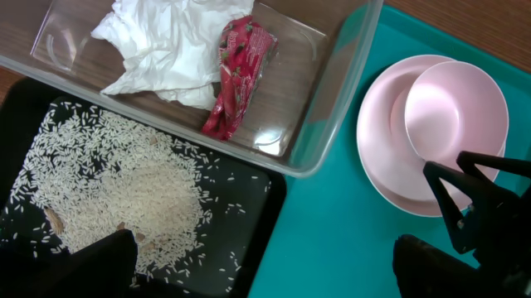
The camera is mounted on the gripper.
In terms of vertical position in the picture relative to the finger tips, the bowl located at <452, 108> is further up.
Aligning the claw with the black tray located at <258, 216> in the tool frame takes 1 cm left and 13 cm down.
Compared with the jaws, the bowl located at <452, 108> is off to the right.
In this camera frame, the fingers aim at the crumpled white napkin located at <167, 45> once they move up.
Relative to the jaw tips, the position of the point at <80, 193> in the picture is higher.
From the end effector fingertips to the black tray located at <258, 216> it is 21 cm.
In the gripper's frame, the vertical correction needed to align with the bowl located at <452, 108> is 3 cm down.
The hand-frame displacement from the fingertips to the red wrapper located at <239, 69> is 2 cm left, 3 cm up and 19 cm forward.
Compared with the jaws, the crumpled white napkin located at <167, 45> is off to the left.
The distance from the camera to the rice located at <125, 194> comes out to 28 cm.
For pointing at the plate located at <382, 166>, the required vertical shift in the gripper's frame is down.
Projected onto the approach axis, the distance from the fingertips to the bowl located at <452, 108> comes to 25 cm.
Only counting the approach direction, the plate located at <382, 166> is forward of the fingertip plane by 20 cm.
